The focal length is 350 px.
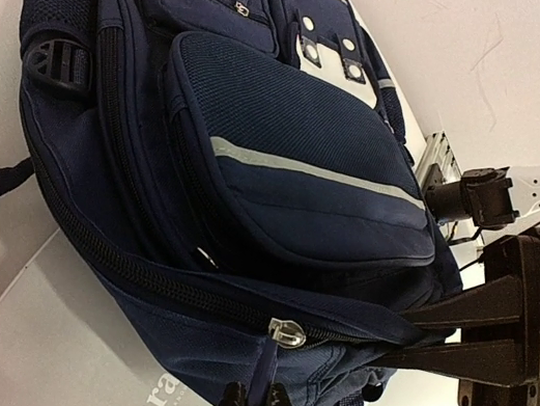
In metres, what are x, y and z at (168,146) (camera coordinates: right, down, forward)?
(-0.044, -0.024, 0.147)

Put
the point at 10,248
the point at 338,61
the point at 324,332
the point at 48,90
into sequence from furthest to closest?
the point at 338,61
the point at 10,248
the point at 48,90
the point at 324,332

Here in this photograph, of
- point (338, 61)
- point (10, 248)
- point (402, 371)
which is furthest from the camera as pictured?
point (402, 371)

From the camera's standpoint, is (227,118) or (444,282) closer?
(227,118)

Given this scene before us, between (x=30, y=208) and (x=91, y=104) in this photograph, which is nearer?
(x=91, y=104)

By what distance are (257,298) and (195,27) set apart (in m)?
0.163

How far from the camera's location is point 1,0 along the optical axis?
17.8 centimetres

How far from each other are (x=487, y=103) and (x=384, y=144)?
479mm

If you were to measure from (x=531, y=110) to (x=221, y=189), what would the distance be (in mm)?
651

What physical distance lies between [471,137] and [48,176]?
2.293ft

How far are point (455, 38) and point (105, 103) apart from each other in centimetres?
60.4

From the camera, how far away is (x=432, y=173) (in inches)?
22.31

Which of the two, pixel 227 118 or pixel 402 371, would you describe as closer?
pixel 227 118

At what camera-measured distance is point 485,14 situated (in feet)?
1.536

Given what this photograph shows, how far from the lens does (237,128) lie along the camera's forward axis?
0.156m

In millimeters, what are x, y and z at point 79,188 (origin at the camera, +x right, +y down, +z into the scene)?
(-78, -6, 130)

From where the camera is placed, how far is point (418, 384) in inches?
17.19

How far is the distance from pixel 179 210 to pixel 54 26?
120 millimetres

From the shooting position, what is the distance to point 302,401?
0.460 ft

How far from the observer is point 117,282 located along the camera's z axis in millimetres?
117

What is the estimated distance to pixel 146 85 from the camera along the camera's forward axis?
15.5 cm

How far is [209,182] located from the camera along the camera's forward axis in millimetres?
135

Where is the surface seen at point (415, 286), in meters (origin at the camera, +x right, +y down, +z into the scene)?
(0.084, 0.047, 0.188)
